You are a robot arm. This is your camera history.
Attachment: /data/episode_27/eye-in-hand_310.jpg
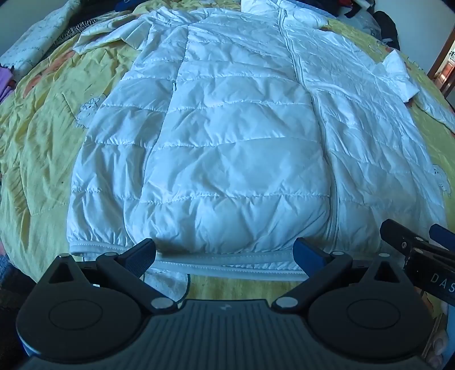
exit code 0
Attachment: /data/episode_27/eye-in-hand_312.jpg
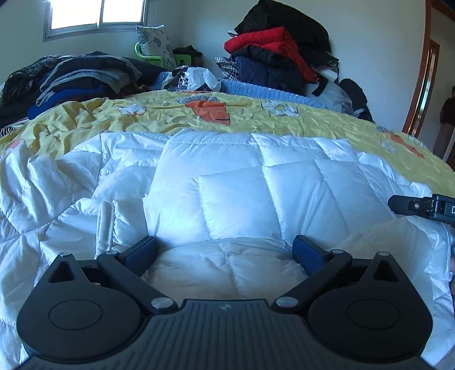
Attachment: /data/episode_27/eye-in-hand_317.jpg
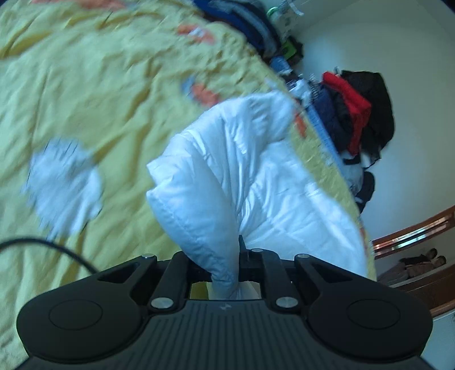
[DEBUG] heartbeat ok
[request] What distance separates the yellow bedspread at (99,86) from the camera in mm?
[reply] 159
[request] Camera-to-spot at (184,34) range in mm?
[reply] 316
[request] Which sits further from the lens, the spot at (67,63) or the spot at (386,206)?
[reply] spot at (386,206)
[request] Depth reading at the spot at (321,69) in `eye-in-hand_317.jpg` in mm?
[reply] 2003
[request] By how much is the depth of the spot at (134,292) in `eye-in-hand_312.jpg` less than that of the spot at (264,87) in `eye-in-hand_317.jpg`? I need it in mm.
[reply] 392
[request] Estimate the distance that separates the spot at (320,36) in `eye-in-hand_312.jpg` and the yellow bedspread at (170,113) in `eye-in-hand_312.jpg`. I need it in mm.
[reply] 1564
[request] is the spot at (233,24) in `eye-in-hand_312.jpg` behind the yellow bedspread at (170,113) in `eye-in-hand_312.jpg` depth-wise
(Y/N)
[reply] Y
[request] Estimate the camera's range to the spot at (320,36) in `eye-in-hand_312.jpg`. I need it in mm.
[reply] 1193
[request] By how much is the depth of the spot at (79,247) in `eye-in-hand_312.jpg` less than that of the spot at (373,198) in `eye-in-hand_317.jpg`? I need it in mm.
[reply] 1706
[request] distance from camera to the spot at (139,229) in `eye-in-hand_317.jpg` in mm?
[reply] 151
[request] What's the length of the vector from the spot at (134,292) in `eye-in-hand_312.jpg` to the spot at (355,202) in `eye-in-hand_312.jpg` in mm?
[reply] 162
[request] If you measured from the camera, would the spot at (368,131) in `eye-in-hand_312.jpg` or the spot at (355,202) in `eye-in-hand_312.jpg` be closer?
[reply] spot at (355,202) in `eye-in-hand_312.jpg`
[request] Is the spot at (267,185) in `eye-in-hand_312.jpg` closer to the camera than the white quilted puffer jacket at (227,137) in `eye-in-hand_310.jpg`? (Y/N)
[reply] Y
